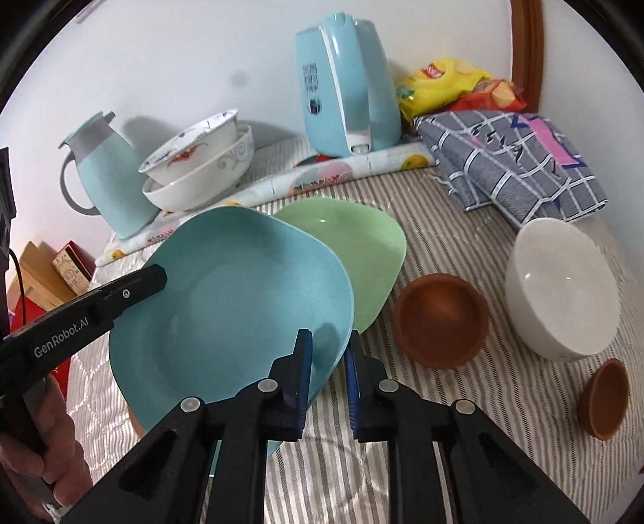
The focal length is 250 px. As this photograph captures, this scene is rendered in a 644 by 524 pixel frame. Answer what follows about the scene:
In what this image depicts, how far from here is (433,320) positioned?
17.4 centimetres

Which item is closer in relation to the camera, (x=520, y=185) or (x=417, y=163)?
(x=520, y=185)

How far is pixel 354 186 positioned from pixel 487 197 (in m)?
0.164

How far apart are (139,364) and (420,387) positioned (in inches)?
8.00

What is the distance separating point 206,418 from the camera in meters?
0.061

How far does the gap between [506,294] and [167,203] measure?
40.5 centimetres

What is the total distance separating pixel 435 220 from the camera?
9.81 inches

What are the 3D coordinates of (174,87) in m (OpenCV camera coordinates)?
(-0.270, -0.322, 0.315)

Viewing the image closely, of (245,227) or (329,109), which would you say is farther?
(329,109)

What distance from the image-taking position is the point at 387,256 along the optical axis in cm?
21.3

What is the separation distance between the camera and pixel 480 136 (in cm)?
23.9

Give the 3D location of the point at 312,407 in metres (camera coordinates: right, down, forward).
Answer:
(-0.008, 0.111, 0.169)

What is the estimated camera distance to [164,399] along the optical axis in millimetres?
124

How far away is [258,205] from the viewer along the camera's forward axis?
318mm

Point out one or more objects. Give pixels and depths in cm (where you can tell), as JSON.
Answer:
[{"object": "brown bowl", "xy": [441, 317], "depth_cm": 17.3}, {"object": "blue plate", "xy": [228, 305], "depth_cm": 15.8}, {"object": "small brown dish", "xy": [604, 397]}, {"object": "green plate", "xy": [360, 248], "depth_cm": 23.6}, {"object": "white bowl", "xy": [562, 288]}]

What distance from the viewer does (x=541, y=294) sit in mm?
169

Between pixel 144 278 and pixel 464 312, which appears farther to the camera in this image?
pixel 464 312

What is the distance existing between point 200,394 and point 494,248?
11.21 inches
